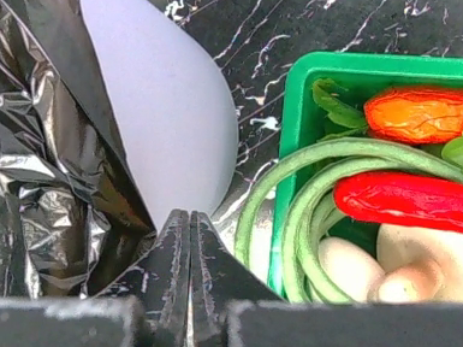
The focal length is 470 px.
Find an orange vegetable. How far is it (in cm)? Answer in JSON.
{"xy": [410, 115], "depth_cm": 27.2}
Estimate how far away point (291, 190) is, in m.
0.29
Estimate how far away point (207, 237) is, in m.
0.12
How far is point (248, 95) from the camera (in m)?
0.36
